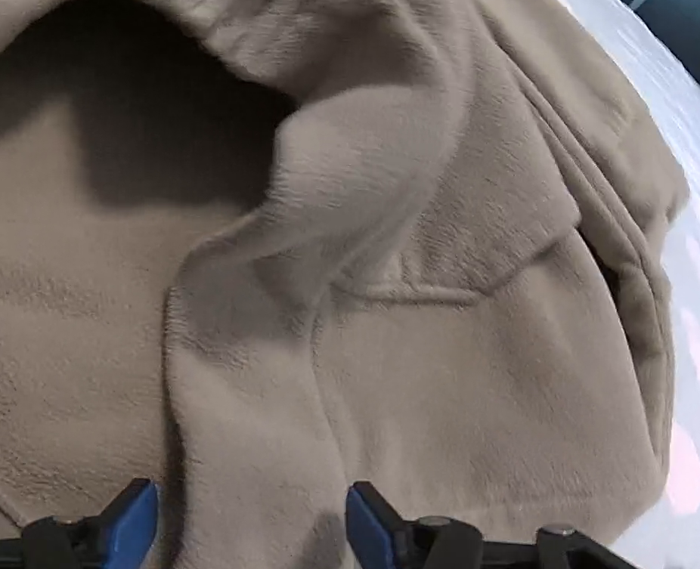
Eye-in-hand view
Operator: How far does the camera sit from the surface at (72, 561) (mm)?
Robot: Approx. 70 mm.
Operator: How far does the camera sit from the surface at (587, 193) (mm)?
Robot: Approx. 312 mm.
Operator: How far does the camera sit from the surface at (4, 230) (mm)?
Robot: Approx. 160 mm.
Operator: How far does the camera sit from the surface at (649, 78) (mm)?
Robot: Approx. 862 mm.
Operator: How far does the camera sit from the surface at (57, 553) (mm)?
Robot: Approx. 71 mm.
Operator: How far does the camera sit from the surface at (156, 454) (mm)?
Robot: Approx. 134 mm.
